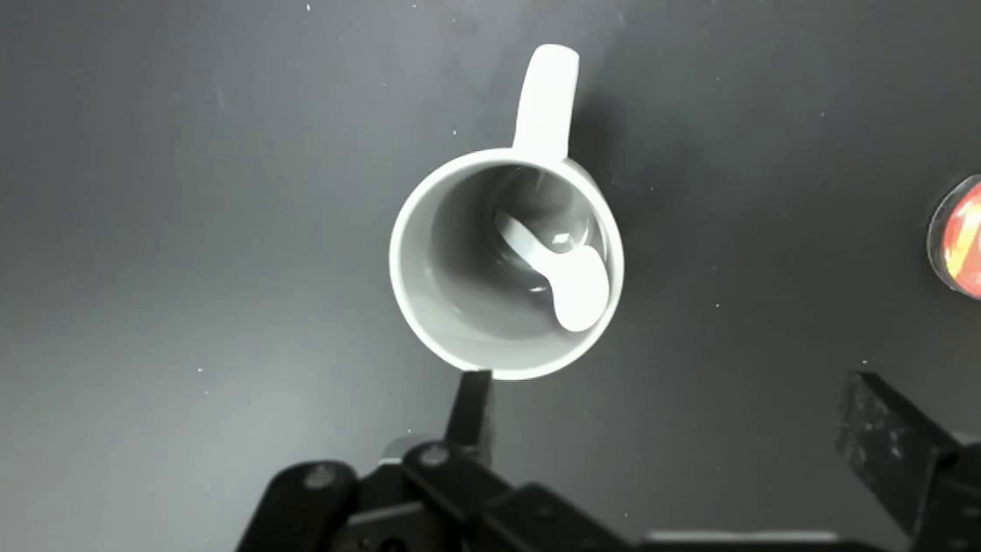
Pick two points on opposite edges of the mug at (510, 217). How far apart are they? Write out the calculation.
Actual size: about 7.7 cm
Edges: (390, 246), (603, 196)
Size in pixels = sqrt((603 - 390)^2 + (246 - 196)^2) = 219 px
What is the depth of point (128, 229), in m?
0.377
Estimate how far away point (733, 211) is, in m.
0.343
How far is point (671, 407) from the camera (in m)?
0.383
